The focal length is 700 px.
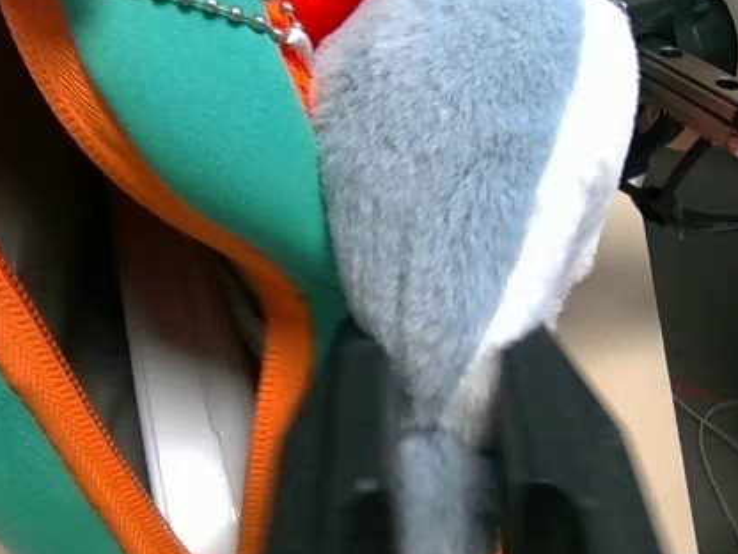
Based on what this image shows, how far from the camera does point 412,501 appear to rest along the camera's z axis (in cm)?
8.9

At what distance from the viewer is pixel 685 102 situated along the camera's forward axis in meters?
0.190

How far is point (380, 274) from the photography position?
9.2 cm

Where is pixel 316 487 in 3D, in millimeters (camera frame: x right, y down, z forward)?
(-6, 23, 75)

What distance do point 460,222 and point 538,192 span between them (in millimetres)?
11

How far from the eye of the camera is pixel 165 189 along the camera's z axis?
10.4cm

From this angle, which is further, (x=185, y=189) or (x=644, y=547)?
(x=185, y=189)

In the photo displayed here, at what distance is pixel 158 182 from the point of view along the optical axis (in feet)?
0.339

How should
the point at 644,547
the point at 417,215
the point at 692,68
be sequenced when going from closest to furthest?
the point at 644,547
the point at 417,215
the point at 692,68

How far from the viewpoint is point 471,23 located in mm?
95

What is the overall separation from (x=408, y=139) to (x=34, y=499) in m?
0.080

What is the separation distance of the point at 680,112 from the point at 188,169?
15.0cm

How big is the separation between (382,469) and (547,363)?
27mm

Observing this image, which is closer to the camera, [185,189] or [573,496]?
[573,496]

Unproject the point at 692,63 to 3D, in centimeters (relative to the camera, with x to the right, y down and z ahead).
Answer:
(9.2, -6.0, 19.4)

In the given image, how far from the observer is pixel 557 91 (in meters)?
0.093

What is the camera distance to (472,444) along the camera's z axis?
0.294 ft

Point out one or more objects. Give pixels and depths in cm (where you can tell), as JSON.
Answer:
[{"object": "pencil case", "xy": [185, 396]}, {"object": "open zipper", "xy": [15, 334], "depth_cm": 10.4}]
